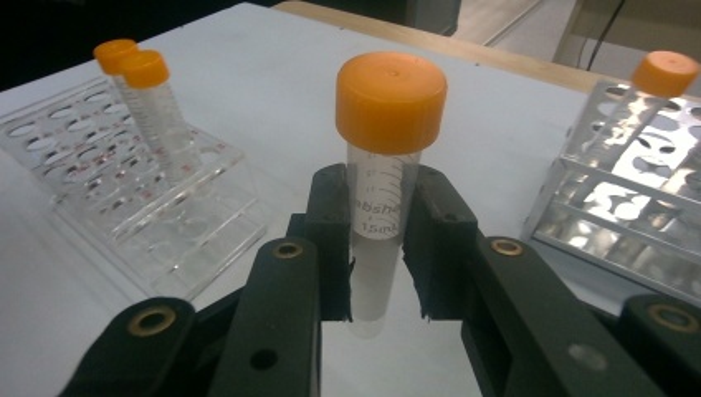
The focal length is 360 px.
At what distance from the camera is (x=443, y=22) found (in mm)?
1815

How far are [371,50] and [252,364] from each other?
45.7cm

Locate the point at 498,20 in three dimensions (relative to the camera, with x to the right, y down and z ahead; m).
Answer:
(0.966, -1.156, 2.326)

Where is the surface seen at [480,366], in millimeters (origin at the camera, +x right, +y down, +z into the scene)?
(27, 34, 73)

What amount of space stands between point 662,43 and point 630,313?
1.57 m

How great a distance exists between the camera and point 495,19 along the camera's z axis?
2341mm

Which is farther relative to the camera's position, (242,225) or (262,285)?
(242,225)

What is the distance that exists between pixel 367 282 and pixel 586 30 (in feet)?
5.18

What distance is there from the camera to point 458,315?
8.4 centimetres

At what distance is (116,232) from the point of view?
6.42 inches

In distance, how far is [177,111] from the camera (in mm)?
198

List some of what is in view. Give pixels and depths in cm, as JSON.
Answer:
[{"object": "single tube", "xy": [386, 166], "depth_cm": 6.6}]

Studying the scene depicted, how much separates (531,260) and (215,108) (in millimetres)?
358

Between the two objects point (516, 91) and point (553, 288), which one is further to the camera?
point (516, 91)

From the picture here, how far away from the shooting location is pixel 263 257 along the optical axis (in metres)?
0.07

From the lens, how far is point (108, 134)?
22.1cm

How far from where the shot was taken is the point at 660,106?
0.517ft

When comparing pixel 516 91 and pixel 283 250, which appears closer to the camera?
pixel 283 250
